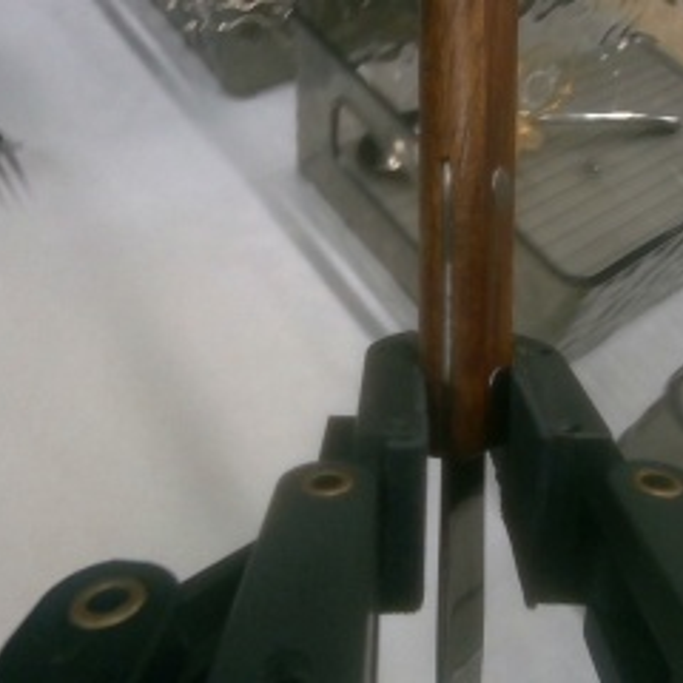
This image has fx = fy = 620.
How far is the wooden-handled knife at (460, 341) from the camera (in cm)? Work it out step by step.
Real size ~ 1.3 cm
Opposite edges: (422, 341), (510, 341)
Apparent size = 510 - 422 = 88 px
Distance = focal length * real size / apparent size = 620 * 1.3 / 88 = 9.2 cm
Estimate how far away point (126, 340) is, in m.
0.23
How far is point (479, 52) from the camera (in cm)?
8.1
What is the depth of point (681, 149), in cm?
33.2
